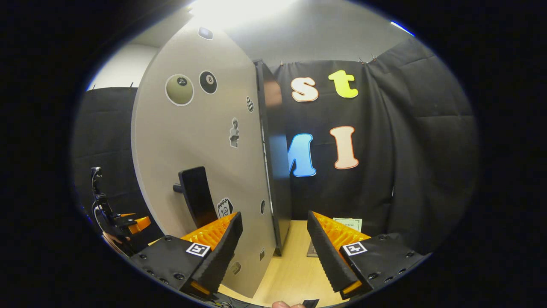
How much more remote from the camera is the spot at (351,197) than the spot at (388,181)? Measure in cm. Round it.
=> 15 centimetres
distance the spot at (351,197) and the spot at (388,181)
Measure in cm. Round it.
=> 29 centimetres
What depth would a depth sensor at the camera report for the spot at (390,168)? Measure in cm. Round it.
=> 64 centimetres
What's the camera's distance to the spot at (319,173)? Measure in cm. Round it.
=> 84 centimetres
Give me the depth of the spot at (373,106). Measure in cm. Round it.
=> 71 centimetres
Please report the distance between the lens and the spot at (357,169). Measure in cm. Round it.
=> 77 centimetres
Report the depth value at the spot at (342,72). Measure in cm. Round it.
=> 78 centimetres
